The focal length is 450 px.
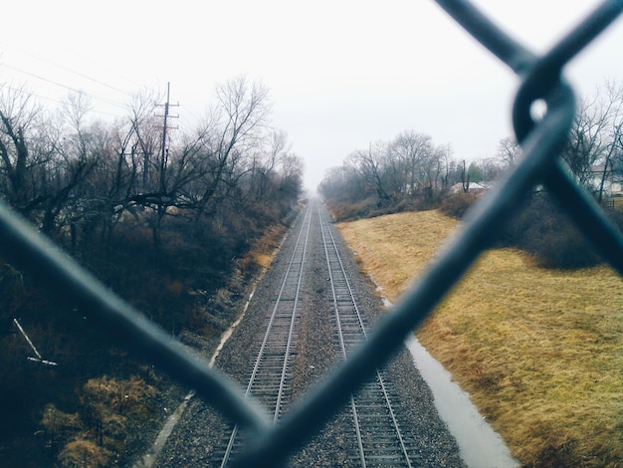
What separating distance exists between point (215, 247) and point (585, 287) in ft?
44.6

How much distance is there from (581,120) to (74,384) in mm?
24037

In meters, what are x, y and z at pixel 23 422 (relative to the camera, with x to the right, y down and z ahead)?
(-4.07, 2.67, 6.40)

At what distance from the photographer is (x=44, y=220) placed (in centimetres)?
897

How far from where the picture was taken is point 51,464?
19.2 feet

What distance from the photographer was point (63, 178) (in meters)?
14.3

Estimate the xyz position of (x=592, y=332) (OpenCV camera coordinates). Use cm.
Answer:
(628, 219, 1010)

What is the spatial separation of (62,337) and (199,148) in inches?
384

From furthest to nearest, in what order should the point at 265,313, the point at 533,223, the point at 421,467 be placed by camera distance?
1. the point at 533,223
2. the point at 265,313
3. the point at 421,467

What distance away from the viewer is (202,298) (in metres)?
13.3

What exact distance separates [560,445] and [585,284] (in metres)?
9.61

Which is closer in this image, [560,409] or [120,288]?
[560,409]

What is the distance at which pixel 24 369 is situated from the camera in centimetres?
745

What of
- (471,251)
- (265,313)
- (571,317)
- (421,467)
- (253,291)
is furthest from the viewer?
(253,291)

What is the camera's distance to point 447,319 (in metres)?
11.9

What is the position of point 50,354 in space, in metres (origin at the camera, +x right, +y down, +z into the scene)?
(-4.78, 2.21, 8.27)

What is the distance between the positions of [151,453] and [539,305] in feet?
34.2

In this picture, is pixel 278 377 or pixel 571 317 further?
pixel 571 317

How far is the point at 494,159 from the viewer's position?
58.5 metres

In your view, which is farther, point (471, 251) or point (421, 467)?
point (421, 467)

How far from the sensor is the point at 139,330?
761mm

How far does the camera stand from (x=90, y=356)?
858 centimetres

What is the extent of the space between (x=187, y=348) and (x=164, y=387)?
1.73m
